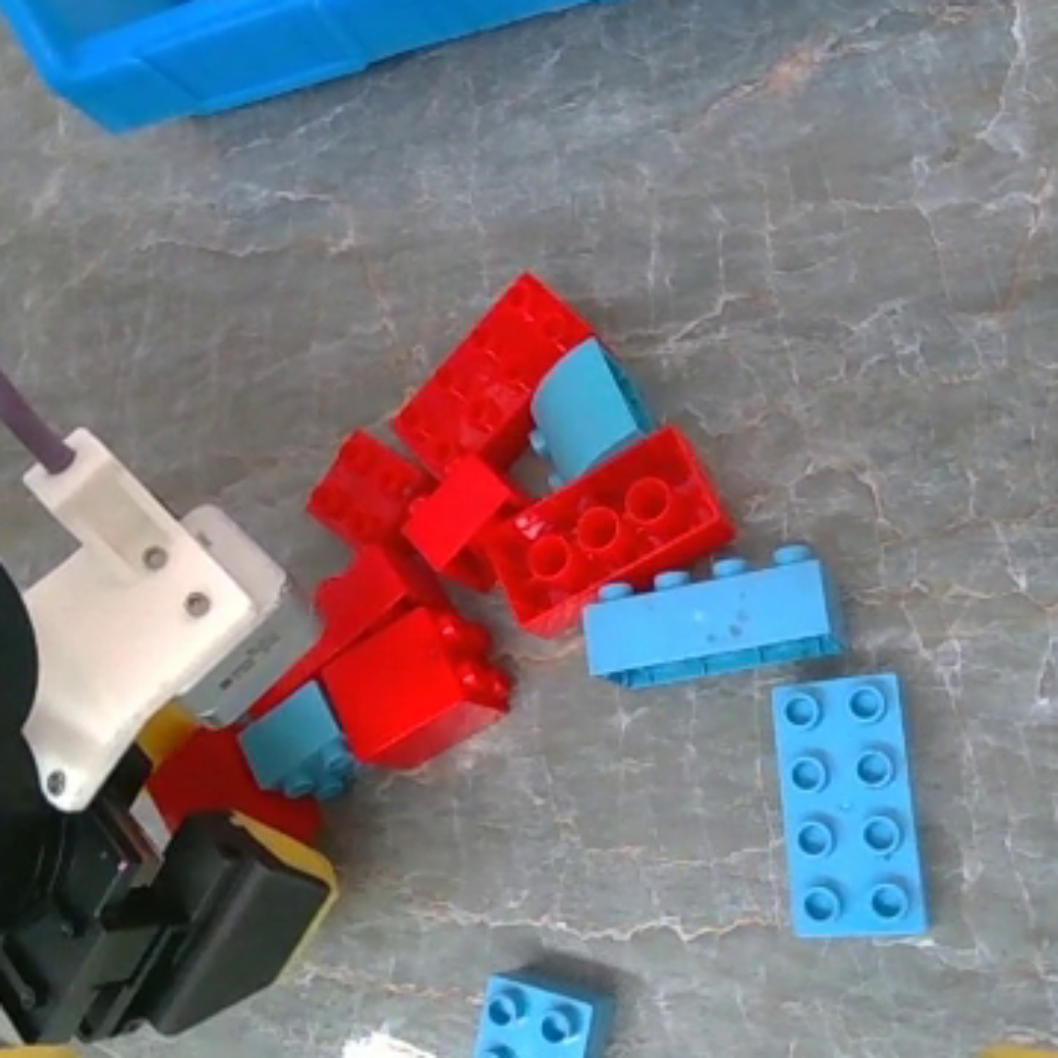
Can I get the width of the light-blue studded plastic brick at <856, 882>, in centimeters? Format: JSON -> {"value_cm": 3}
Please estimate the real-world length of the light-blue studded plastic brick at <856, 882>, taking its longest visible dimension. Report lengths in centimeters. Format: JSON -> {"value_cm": 6}
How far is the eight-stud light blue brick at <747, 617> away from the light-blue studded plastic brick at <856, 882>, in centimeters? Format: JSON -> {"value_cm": 7}
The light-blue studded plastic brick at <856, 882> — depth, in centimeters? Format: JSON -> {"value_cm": 29}
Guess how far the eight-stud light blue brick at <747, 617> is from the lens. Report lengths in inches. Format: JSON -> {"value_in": 11}
